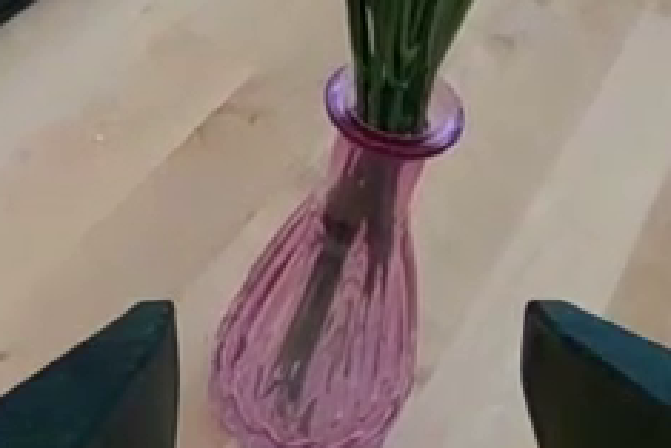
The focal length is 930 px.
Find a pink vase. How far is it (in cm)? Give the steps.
Pixel: (332, 318)
Opposite edges: (259, 258), (419, 289)
Size in pixels = sqrt((419 - 259)^2 + (289 - 258)^2) = 163 px
Physical size ≈ 5.0 cm
Depth = focal length * physical size / size in pixels = 930 * 5.0 / 163 = 28.5 cm
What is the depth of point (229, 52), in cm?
46.5
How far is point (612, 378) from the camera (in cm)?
8.3
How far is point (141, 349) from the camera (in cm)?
9.0
